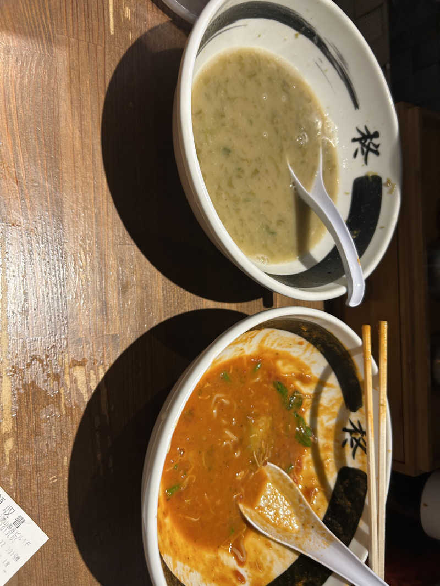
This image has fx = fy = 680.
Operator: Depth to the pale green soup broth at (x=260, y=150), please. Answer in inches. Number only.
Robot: 18.3
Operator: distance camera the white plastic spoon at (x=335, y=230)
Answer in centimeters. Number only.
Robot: 46.2
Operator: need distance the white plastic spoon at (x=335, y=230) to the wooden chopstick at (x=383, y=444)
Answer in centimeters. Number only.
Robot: 15.2
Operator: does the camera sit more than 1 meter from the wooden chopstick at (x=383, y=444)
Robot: no
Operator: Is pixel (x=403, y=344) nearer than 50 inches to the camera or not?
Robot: yes
